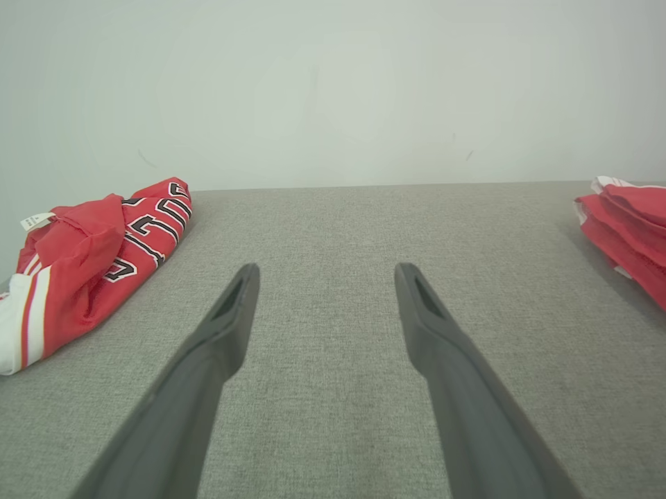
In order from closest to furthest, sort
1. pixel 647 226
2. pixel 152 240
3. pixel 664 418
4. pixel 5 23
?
1. pixel 664 418
2. pixel 647 226
3. pixel 152 240
4. pixel 5 23

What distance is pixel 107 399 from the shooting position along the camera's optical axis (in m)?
0.202

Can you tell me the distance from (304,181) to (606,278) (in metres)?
0.479

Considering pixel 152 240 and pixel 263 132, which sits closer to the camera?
pixel 152 240

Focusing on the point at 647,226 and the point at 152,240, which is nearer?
the point at 647,226

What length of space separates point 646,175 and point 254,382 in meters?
0.797

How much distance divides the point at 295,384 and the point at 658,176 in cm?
79.5

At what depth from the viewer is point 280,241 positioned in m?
0.337

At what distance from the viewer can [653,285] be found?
0.766 feet

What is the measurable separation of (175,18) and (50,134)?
0.317 m

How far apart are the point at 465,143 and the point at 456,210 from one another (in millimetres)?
280

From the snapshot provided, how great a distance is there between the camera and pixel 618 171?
0.620 m

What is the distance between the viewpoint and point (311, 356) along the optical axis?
220mm

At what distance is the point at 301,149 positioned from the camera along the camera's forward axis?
1.985ft

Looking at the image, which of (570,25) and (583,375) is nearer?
(583,375)

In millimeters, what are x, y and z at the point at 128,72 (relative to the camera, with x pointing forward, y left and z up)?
(544, 338, 295)

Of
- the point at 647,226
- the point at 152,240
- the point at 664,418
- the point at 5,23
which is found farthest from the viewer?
the point at 5,23

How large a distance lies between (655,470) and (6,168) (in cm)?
95.8

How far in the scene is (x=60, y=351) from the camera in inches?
9.13

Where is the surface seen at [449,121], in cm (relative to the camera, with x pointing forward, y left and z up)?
(58.5, -20.0, 22.0)

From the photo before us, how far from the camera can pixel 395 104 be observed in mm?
572

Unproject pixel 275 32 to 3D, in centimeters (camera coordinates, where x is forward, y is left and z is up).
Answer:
(52.4, 9.0, 33.8)

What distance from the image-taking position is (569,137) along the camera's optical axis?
1.953 ft
